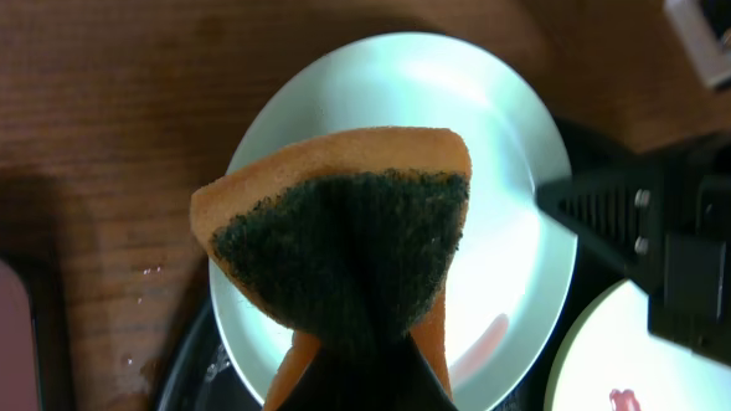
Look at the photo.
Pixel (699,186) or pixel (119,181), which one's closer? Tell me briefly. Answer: Going with pixel (699,186).
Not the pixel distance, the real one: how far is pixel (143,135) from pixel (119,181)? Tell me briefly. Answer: Close to 23 mm.
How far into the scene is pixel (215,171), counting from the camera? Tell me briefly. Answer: It's roughly 192 mm from the lens.
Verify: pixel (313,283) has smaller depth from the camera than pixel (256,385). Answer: yes
